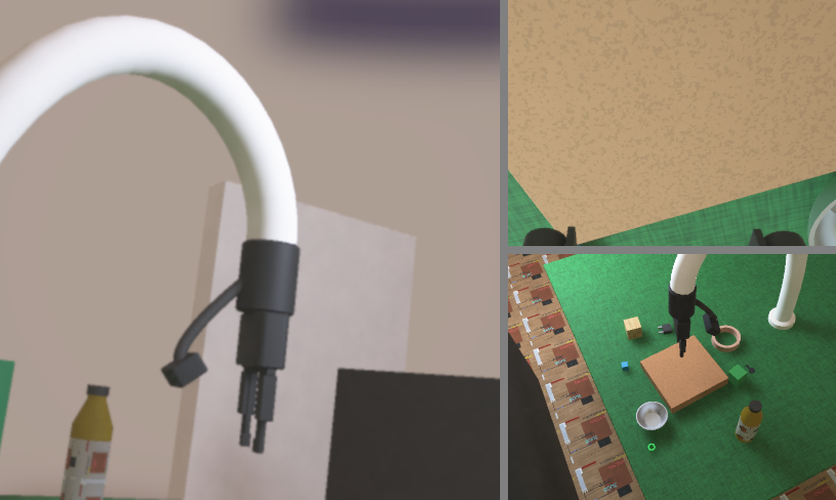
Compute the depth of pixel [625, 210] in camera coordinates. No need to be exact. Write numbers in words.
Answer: Nine inches.
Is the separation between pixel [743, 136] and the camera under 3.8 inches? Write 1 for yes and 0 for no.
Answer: 0
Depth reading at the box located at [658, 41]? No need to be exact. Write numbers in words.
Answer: Seven inches.
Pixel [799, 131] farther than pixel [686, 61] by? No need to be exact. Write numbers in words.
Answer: One inch.
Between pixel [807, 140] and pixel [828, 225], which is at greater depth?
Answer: Pixel [828, 225].
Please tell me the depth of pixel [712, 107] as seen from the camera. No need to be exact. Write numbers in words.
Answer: Eight inches.
